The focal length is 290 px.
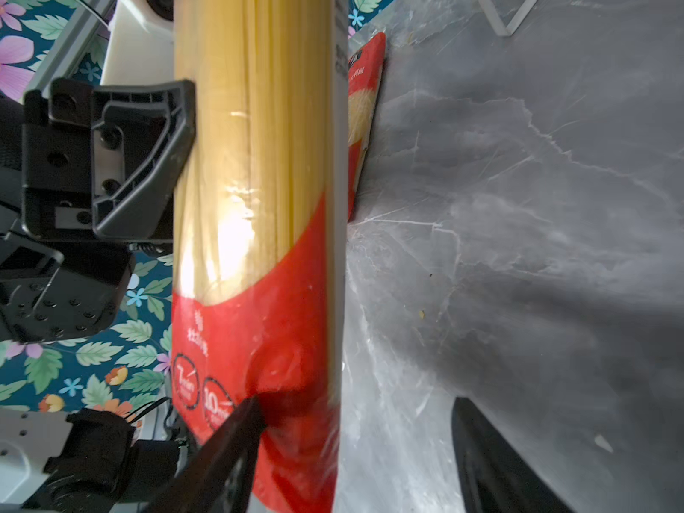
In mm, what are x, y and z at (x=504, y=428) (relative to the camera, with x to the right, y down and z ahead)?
(82, 81, 144)

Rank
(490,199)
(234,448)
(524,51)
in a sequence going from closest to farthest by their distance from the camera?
(234,448)
(490,199)
(524,51)

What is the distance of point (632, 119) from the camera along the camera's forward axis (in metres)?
0.145

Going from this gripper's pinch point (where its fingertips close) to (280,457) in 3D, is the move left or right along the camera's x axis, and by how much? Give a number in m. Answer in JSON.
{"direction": "left", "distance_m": 0.022}

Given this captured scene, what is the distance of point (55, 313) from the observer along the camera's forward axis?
0.217 meters

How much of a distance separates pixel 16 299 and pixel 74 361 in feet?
1.692

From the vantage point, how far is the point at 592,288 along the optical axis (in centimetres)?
13.5

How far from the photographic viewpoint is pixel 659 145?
13.3cm

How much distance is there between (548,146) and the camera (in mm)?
176

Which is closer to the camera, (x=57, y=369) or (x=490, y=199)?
(x=490, y=199)

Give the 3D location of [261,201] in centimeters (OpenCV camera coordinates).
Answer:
(-2.4, -1.6, 8.7)

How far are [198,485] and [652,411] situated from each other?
0.157m

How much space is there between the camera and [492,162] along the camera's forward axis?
0.205 meters

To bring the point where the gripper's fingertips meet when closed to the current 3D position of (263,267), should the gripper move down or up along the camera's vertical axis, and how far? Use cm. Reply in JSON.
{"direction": "up", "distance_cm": 4.4}

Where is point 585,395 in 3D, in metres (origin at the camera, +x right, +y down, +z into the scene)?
(0.108, 0.058, 0.125)

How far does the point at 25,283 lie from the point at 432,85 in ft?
1.227

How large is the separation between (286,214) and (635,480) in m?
0.158

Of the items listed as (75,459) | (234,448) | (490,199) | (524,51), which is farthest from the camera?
(75,459)

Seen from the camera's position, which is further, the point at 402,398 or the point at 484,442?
the point at 402,398

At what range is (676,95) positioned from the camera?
13.4cm

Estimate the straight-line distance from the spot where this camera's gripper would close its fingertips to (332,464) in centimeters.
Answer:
2.0

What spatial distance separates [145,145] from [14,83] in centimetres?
63.5

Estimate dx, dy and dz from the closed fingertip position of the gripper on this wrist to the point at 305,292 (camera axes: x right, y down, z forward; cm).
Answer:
(-1.4, -3.7, -0.7)

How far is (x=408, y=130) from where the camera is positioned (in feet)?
0.983

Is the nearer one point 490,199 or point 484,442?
point 484,442

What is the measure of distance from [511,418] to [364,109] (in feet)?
1.092

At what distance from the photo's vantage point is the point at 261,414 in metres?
0.090
